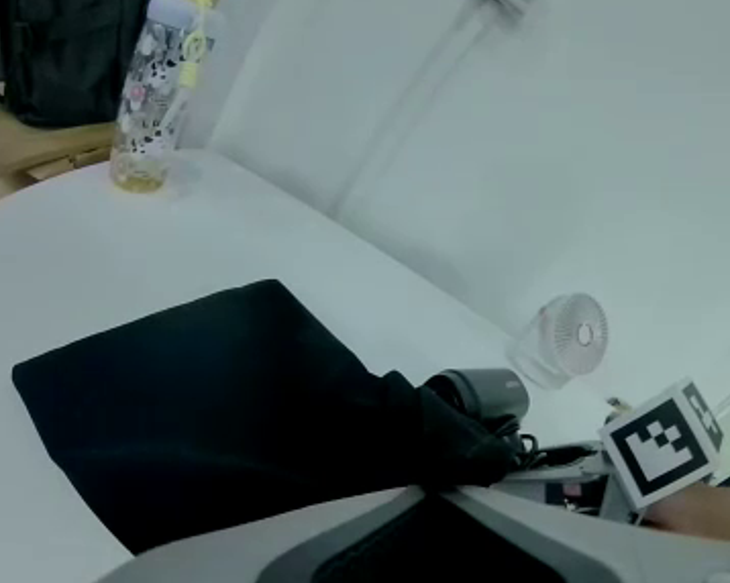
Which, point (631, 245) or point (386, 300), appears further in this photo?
point (631, 245)

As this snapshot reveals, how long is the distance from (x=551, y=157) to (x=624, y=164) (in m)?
0.163

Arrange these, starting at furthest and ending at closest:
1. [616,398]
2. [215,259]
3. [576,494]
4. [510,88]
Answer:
1. [616,398]
2. [510,88]
3. [215,259]
4. [576,494]

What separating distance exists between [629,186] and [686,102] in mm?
223

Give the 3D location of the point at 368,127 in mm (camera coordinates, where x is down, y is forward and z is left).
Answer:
(-282, 513, 3)

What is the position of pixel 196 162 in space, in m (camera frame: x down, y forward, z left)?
(-0.208, 0.474, 0.272)

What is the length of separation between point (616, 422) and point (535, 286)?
513 mm

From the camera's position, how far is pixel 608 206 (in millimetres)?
498

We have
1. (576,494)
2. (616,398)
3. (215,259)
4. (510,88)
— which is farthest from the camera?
(616,398)

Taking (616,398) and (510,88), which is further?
(616,398)

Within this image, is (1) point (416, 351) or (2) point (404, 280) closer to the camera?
(1) point (416, 351)

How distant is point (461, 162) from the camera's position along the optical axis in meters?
0.518

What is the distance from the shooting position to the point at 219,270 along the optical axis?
0.322m

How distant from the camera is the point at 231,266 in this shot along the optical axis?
335 mm

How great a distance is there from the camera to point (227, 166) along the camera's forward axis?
1.687 feet

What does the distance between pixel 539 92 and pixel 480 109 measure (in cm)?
10.9

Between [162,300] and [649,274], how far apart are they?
89.9 cm

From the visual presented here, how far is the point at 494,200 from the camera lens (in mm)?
539

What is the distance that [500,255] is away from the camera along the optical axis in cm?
58.9

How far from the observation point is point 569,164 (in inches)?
18.86

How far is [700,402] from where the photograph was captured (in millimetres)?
121

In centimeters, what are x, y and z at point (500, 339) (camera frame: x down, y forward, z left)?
(9.0, 55.1, -26.1)

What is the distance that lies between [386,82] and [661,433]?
57.8 cm
